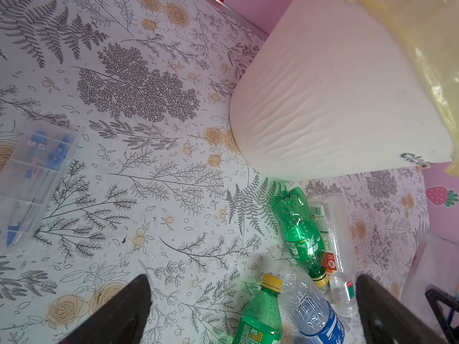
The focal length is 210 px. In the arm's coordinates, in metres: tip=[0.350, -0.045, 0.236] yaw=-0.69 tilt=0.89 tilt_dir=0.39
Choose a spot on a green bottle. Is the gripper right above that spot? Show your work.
Green bottle: at (289, 206)
Spot straight below the gripper: (167, 252)
Offset right in the picture ≈ 0.173 m
Offset up in the picture ≈ 0.061 m
Picture right, in the arm's axes = (cos(yaw), sin(yaw)) = (cos(-0.69), sin(-0.69)) = (0.771, -0.637)
Picture up, in the arm's axes = (-sin(yaw), cos(yaw)) = (0.637, 0.771)
Move = offset right × picture right + offset up × picture up = 0.173 × (0.771, -0.637) + 0.061 × (0.637, 0.771) = (0.172, -0.063) m
Target = tip + move = (0.350, -0.045) + (0.172, -0.063) = (0.522, -0.108) m
Distance to move = √(0.172² + (-0.063)²) = 0.183 m
Lined up (within 0.02 m)? 0.183 ≥ 0.02, so no
